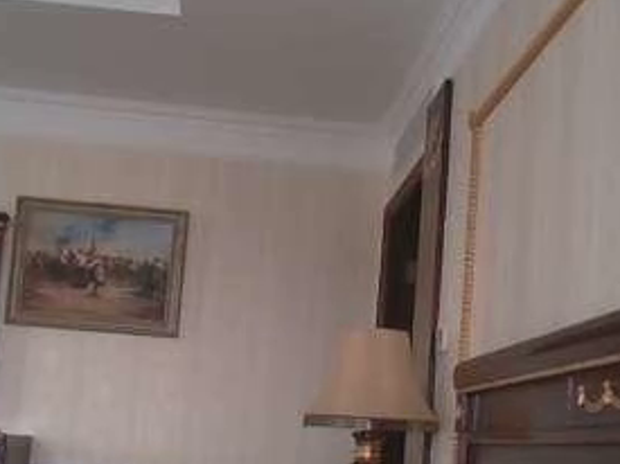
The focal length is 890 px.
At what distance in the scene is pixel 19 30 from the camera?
3514 mm

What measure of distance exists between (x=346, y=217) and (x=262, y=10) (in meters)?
1.198

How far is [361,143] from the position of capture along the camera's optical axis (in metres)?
4.249

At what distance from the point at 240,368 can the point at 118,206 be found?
0.929 meters

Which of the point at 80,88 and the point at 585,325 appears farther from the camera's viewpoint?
the point at 80,88

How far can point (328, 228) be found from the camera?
4.138 meters

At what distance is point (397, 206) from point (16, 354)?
180.4 centimetres

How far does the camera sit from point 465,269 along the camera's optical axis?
2601 mm

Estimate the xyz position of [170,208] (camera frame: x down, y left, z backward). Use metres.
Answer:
(-0.103, 0.642, -4.088)

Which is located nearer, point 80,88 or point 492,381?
point 492,381

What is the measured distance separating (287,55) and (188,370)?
142.8 centimetres

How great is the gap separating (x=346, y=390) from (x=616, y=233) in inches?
48.89

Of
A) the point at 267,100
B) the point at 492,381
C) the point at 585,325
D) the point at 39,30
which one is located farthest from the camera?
the point at 267,100

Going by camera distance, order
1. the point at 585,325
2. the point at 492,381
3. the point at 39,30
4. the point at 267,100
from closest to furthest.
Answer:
the point at 585,325 → the point at 492,381 → the point at 39,30 → the point at 267,100

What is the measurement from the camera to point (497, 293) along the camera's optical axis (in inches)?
90.46

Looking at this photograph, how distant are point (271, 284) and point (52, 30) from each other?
1418mm

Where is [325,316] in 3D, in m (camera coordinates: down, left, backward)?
(0.391, -0.071, -4.040)

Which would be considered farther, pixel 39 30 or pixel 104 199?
pixel 104 199

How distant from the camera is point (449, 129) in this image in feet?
10.106

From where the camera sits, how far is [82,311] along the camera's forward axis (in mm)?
3931

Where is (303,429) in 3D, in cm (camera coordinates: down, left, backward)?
(88.8, 3.1, -390.5)

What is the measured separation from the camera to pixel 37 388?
12.582ft

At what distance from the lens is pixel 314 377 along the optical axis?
396.7 centimetres
